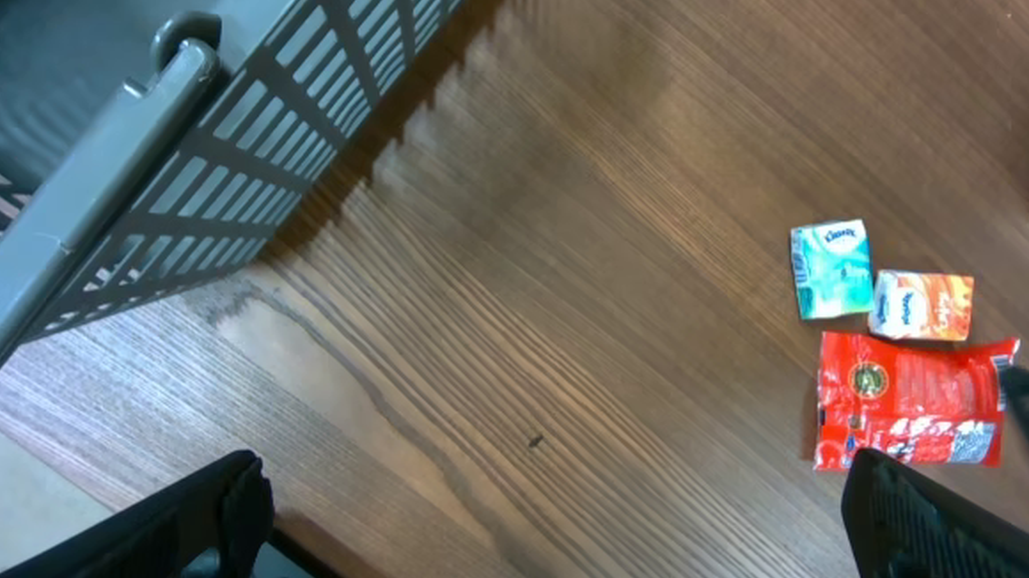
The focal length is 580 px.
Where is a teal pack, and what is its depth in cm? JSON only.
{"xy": [831, 243], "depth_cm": 43.8}
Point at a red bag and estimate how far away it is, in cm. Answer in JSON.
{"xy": [909, 401], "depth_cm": 44.7}
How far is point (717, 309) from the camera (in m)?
0.457
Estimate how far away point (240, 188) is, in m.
0.265
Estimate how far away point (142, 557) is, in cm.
6.8
